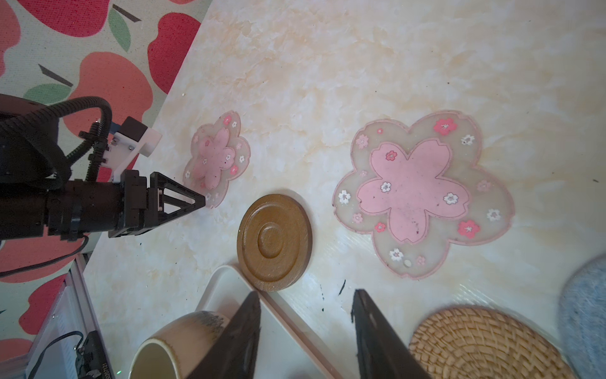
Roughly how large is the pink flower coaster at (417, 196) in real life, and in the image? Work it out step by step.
Real size ~ 13.8 cm
Opposite edges: (379, 120), (448, 248)
Size in the image = sqrt((448 - 379)**2 + (248 - 120)**2) = 145 px
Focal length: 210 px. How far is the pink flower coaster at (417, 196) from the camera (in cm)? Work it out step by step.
Depth = focal length * real size / size in the image = 210 * 13.8 / 145 = 20.0 cm
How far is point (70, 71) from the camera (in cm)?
41.2
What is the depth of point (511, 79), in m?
0.192
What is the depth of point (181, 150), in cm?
41.6
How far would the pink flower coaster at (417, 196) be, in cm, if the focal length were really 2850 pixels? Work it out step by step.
Depth = focal length * real size / size in the image = 2850 * 13.8 / 145 = 271.2 cm
